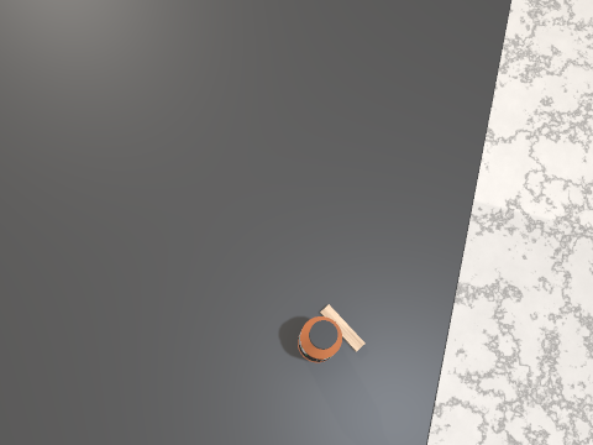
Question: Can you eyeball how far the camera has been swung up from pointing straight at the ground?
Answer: 15°

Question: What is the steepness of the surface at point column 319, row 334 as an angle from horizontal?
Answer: 0°

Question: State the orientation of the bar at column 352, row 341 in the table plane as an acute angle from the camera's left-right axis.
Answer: 47°

